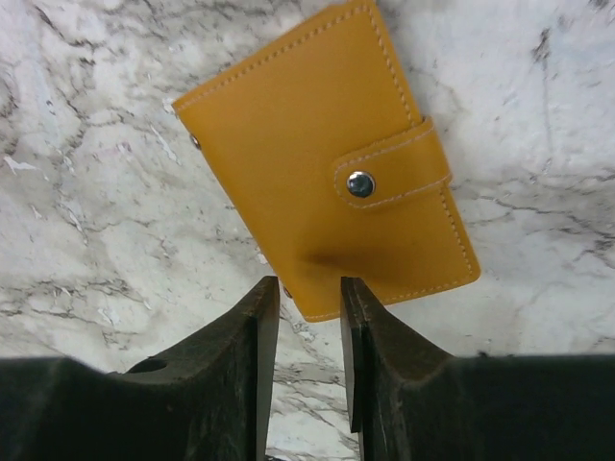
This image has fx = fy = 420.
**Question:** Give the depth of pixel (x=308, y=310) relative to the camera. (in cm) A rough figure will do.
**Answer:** Close to 17cm.

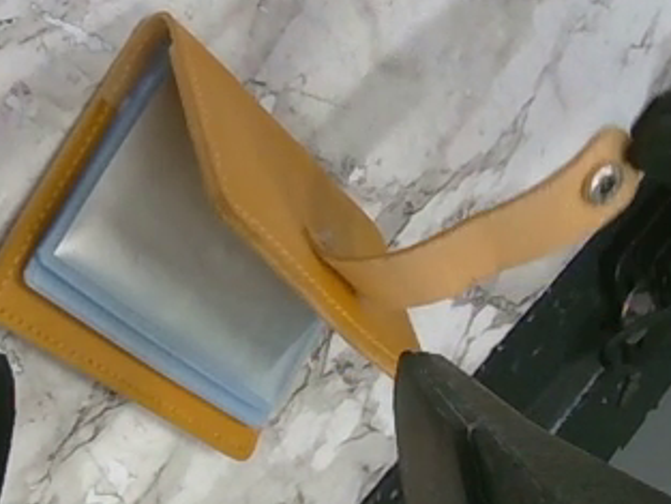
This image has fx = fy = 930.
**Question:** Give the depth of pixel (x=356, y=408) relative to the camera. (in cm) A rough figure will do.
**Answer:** Close to 32cm.

